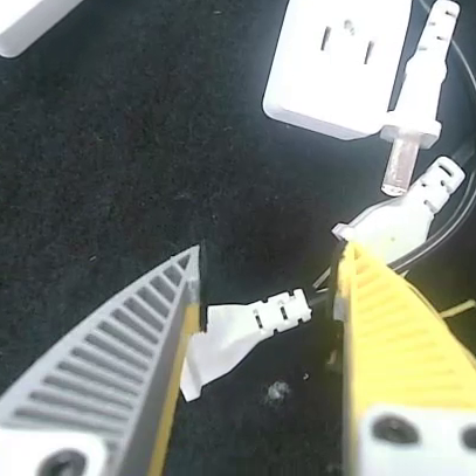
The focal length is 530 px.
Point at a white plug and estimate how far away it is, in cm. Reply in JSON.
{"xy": [342, 36], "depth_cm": 13.7}
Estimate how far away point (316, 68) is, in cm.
13.7
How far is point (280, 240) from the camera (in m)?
0.15
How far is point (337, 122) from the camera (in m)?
0.14
